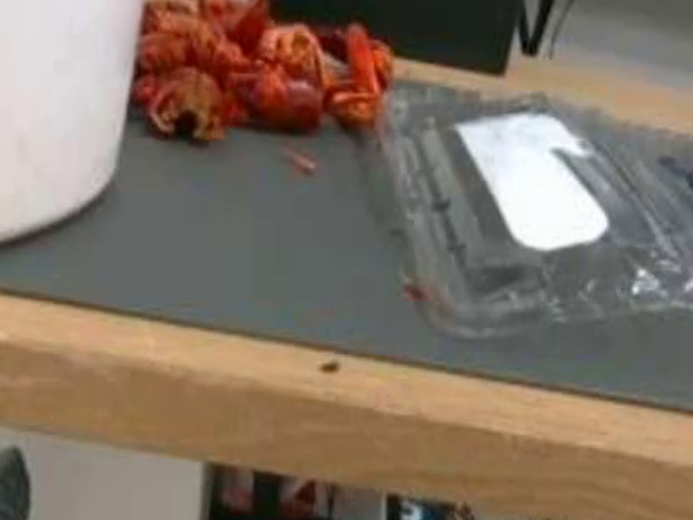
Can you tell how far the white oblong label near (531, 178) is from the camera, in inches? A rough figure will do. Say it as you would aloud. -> thirteen inches
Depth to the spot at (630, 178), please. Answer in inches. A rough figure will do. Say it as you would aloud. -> thirteen inches
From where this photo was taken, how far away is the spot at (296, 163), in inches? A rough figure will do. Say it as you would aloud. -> fifteen inches
